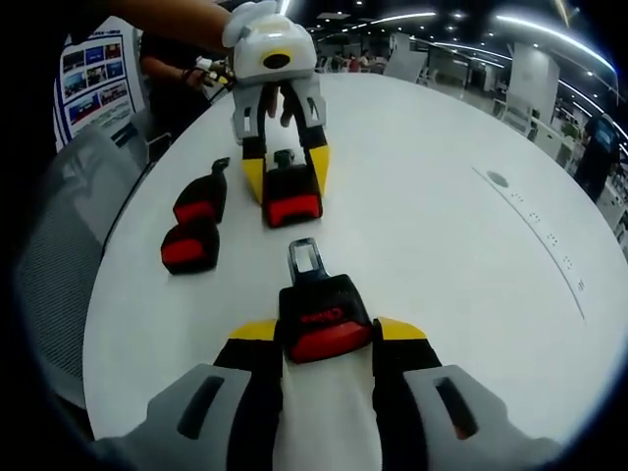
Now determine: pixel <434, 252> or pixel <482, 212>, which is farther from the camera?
Pixel <482, 212>.
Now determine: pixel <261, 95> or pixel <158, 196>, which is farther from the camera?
Pixel <158, 196>.
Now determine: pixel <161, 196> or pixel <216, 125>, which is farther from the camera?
Pixel <216, 125>.
